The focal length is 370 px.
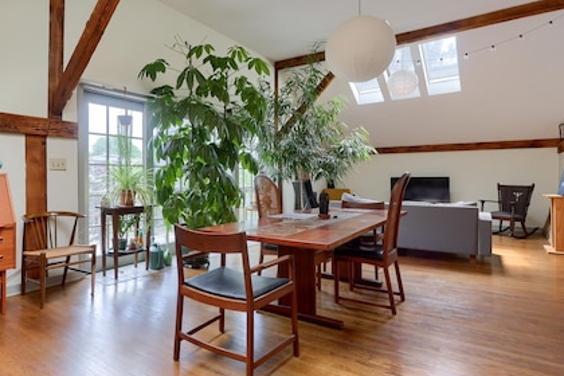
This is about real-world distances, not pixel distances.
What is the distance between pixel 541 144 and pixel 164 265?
22.6 ft

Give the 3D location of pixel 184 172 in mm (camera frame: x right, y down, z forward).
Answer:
(-1088, -172, 3998)

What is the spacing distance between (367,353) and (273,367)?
60cm

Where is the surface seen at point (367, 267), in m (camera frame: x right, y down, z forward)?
(0.91, 0.89, 4.41)

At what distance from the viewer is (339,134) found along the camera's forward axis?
6.22 meters

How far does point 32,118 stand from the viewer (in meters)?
3.10

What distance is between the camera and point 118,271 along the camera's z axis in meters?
3.81

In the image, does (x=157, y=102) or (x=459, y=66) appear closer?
(x=157, y=102)

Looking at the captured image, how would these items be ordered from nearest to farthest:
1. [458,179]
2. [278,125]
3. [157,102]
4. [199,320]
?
[199,320], [157,102], [278,125], [458,179]

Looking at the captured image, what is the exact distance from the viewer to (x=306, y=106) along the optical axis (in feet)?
18.2

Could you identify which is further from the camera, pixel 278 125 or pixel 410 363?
pixel 278 125

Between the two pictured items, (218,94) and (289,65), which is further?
(289,65)

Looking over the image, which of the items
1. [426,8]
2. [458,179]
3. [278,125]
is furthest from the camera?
[458,179]

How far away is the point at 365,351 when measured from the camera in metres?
2.38

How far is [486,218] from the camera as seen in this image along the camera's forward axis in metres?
4.83

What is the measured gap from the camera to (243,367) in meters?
2.10

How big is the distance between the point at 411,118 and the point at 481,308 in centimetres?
494

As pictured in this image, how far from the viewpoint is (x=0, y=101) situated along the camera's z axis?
2.87m

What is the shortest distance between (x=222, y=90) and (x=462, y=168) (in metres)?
5.82

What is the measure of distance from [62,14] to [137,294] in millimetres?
2752

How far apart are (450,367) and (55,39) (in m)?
4.01

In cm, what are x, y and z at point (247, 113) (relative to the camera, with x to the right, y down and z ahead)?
(-43, -87, 434)

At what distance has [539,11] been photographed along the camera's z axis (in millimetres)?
5028
